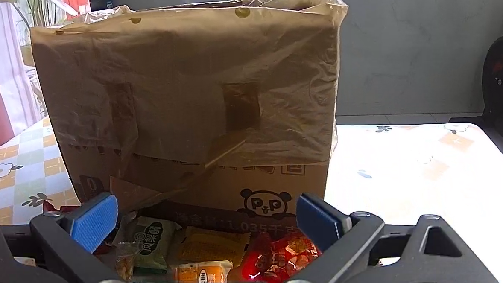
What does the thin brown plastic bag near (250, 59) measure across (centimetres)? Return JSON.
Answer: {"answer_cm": 13.8}
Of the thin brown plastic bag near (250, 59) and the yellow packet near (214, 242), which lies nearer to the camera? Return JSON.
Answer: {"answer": "thin brown plastic bag"}
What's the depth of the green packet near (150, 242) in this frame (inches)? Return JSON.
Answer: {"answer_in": 11.8}
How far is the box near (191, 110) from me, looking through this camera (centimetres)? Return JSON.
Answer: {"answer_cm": 26.2}
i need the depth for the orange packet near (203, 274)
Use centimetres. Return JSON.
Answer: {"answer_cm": 24.3}
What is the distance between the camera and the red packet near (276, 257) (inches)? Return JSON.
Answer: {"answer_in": 10.5}
